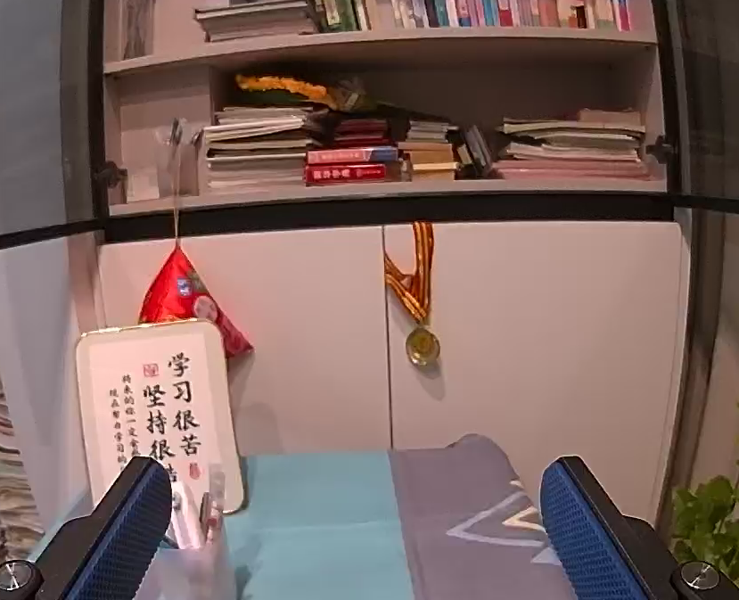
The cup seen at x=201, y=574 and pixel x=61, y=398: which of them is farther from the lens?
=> I'd go with pixel x=61, y=398.
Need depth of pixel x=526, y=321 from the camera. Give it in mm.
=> Approximately 879 mm.
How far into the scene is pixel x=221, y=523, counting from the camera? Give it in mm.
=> It's 445 mm away.
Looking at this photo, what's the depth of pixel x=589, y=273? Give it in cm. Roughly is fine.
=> Close to 85 cm.
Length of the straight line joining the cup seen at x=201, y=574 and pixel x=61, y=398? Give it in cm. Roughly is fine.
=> Roughly 66 cm.
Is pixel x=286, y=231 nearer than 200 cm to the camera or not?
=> yes
